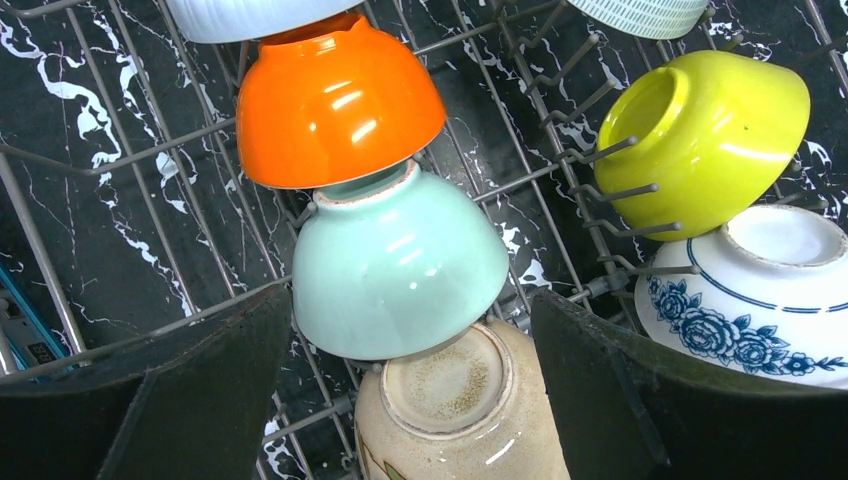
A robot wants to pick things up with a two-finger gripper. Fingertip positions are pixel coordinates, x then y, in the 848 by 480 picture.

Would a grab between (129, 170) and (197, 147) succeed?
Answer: Yes

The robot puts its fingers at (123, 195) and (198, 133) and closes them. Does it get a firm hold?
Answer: Yes

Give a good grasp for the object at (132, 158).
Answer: [[136, 206], [212, 184]]

